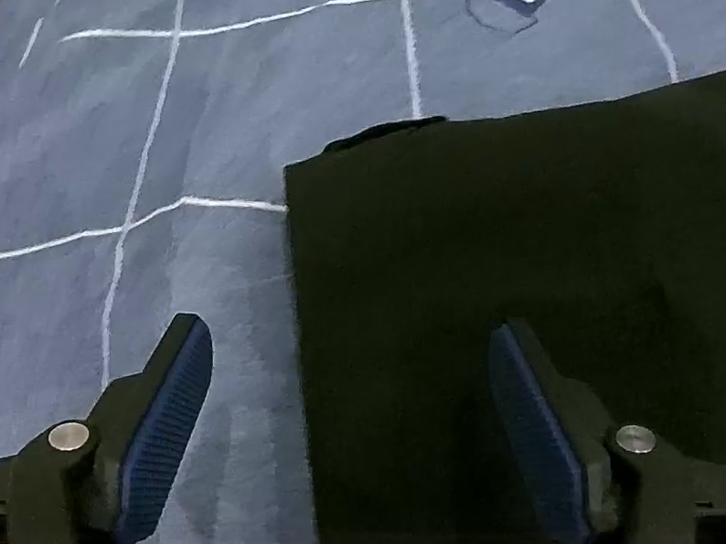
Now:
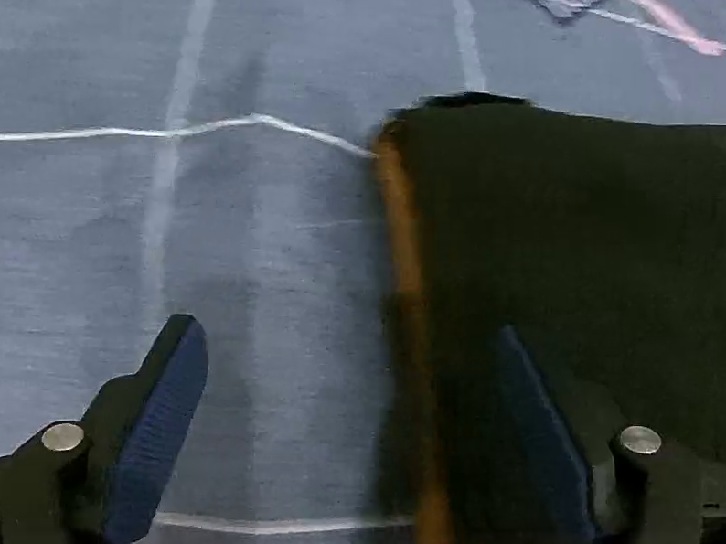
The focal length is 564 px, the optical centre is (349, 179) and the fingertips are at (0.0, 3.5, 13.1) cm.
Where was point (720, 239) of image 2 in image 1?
[716, 201]
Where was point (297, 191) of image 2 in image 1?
[215, 261]
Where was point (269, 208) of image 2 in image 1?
[193, 282]
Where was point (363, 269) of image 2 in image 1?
[278, 321]
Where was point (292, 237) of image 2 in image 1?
[212, 305]
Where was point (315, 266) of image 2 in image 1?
[233, 327]
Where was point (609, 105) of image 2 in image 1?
[581, 85]
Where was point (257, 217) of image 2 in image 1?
[185, 292]
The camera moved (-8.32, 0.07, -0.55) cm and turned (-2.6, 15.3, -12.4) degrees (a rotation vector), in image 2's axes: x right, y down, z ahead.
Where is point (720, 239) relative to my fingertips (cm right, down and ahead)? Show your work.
In image 1: (716, 201)
Lens distortion: too large to triangulate
Depth by eye: about 19.1 cm
Right of the camera: about 15.0 cm
Down from the camera: about 2.4 cm
From the fingertips = (right, down, depth) - fingertips = (15.0, 2.4, 19.1) - (0.0, 3.5, 13.1) = (15.0, -1.1, 6.0) cm
Is that point where the fingertips would close? no
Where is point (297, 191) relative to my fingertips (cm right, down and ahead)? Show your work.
In image 1: (215, 261)
Lens distortion: small
Corrected for the turn = (215, 261) rotated by (2.6, -15.3, 12.4) degrees = (29, 191)
Disparity in x = 29 - 297 = -268 px
Pixels from centre = 29 - 349 = -320 px
Depth = (focal length * move right - pixels from centre * move ahead) / disparity = (564 * (-8.32) - (-320) * (-0.55)) / (-268) = (-4692.48 - 176) / (-268) = -4868.48 / (-268) = 18.2 cm
Right of the camera = (x - centre x) * depth / focal length = (297 - 349) * 18.2 / 564 = -1.7 cm
Down from the camera = (y - centre y) * depth / focal length = (191 - 179) * 18.2 / 564 = 0.4 cm
From the fingertips = (right, down, depth) - fingertips = (-1.7, 0.4, 18.2) - (0.0, 3.5, 13.1) = (-1.7, -3.1, 5.1) cm
Is that point where the fingertips would close? no
